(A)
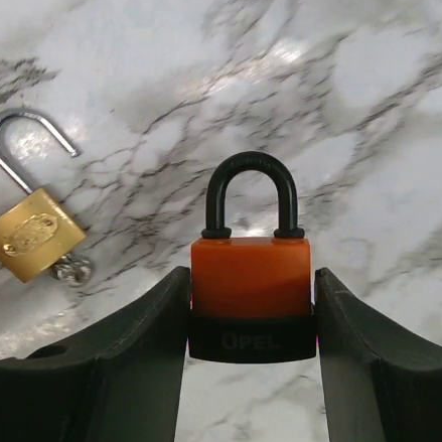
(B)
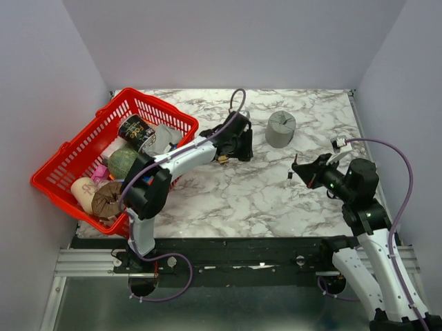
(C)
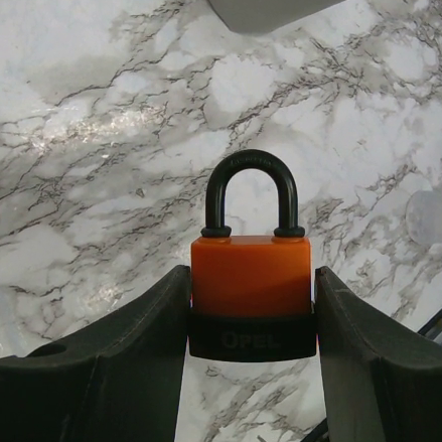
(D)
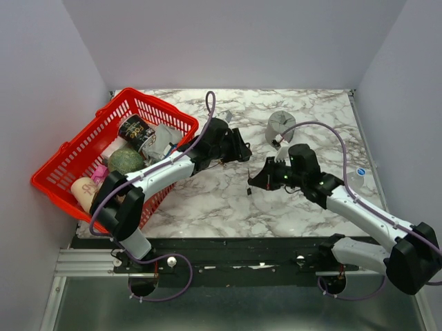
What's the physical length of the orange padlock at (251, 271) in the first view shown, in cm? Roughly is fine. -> 7 centimeters.
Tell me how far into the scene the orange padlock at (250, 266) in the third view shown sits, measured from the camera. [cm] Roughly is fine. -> 13 centimeters.
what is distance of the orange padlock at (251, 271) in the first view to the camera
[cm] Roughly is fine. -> 13 centimeters.
